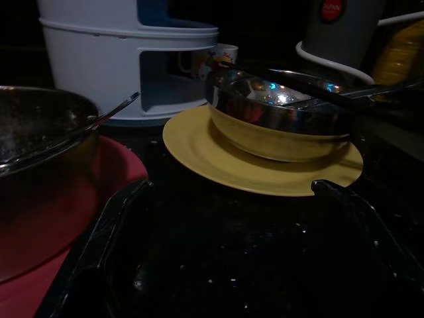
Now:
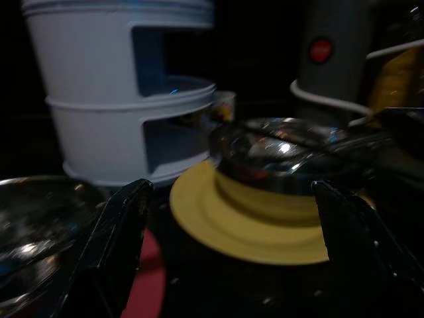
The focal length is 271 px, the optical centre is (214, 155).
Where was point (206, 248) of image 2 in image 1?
[194, 178]
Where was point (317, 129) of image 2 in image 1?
[317, 82]
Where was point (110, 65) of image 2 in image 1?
out of view
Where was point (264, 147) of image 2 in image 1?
[263, 96]
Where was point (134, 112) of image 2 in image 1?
[132, 39]
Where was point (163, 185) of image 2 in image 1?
[157, 125]
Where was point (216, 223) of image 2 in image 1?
[206, 159]
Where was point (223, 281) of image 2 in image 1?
[208, 207]
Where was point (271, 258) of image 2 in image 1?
[257, 190]
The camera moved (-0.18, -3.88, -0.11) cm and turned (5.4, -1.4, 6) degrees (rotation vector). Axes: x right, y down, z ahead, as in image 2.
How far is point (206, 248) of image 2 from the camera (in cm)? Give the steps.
Match in image 1: (194, 178)
Lens distortion: small
Without the rotation = (194, 178) rotated by (-5.4, 1.4, -6) degrees = (204, 206)
Shift in y = 206 - 248 = -42 px
Pixels from centre = 206 - 155 = 51 px
Depth = (focal length · move down - pixels from centre · move ahead) / shift = (271 · (-3.88) - 51 · (-0.11)) / (-42) = (-1051.48 - (-5.61)) / (-42) = -1045.87 / (-42) = 24.9 cm
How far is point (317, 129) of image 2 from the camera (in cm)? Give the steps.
Match in image 1: (317, 82)
Lens distortion: small
Without the rotation = (317, 82) rotated by (-5.4, 1.4, -6) degrees = (315, 98)
Shift in y = 98 - 129 = -31 px
Pixels from centre = 98 - 155 = -57 px
Depth = (focal length · move down - pixels from centre · move ahead) / shift = (271 · (-3.88) - (-57) · (-0.11)) / (-31) = (-1051.48 - 6.27) / (-31) = -1057.75 / (-31) = 34.1 cm
